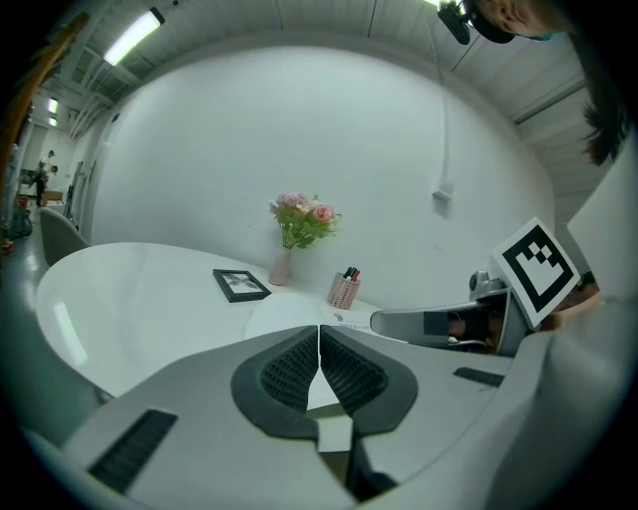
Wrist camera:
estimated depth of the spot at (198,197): 23.0 inches
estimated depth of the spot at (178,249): 17.1 inches
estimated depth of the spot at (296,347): 3.1 inches
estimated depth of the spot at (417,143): 21.9 inches
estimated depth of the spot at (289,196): 16.9 inches
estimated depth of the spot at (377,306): 24.3 inches
